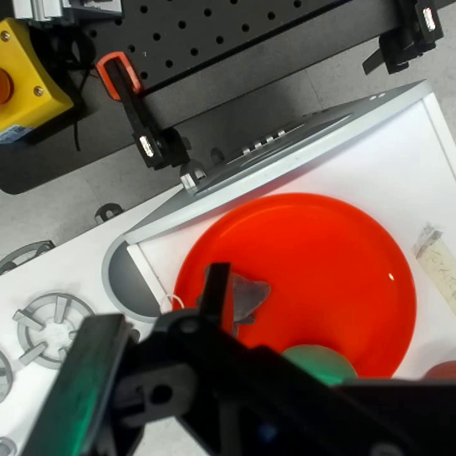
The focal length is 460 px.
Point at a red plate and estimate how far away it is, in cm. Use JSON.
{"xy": [298, 241], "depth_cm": 35.1}
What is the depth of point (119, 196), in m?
1.175
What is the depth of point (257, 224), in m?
0.348
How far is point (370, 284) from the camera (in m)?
0.357
